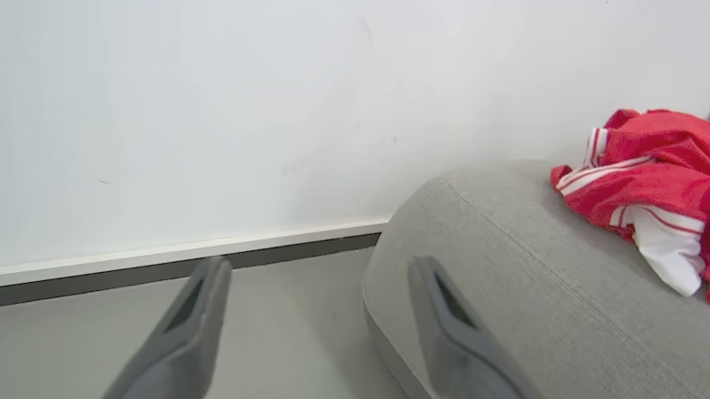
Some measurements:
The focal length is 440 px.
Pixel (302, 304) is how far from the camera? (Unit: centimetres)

74.7 cm

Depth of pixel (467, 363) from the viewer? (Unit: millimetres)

74 mm

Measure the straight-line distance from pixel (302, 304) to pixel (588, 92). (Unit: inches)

31.0 in

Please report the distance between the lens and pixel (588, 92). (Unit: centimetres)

104.2 cm

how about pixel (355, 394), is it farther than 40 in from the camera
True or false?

false

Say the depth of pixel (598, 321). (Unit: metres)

0.410 m

